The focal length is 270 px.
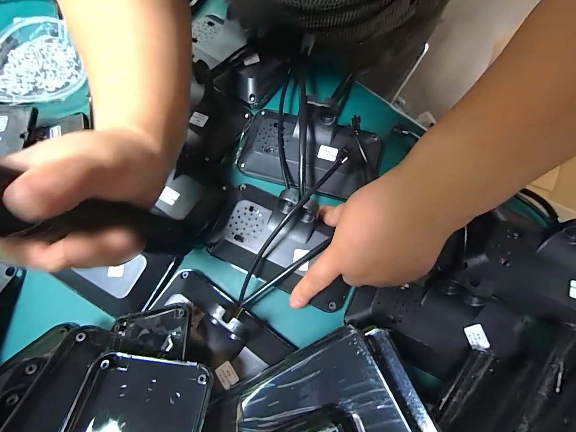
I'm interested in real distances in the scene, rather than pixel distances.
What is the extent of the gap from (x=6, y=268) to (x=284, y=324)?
0.325 meters

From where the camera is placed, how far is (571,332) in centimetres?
21.4

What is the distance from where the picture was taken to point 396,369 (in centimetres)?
17.9

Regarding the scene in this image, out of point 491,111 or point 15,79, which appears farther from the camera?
point 15,79

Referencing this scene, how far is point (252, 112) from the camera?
342 millimetres

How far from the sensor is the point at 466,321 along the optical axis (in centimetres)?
24.9

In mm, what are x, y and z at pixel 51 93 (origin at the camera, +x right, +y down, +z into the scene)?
(-324, -168, 368)

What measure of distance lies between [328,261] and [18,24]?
55.1 cm

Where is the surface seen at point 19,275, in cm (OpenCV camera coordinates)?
(-31.1, 6.9, 31.0)

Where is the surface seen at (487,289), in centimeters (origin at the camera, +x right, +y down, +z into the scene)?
(16.9, 6.2, 22.7)

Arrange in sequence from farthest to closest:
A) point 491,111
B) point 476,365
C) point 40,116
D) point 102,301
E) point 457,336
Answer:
point 40,116
point 102,301
point 457,336
point 476,365
point 491,111

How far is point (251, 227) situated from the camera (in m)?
0.283

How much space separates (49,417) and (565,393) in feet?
1.179

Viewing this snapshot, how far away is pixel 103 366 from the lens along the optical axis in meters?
0.201

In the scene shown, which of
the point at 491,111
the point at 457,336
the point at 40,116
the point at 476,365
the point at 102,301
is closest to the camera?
the point at 491,111

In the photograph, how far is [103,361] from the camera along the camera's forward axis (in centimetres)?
20.2

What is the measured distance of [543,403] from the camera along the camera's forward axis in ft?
0.618

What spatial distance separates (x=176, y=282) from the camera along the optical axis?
0.284m

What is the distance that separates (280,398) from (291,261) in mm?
117

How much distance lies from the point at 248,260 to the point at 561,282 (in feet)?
0.986

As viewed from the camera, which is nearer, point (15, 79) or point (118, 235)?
point (118, 235)

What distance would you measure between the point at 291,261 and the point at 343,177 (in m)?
0.109
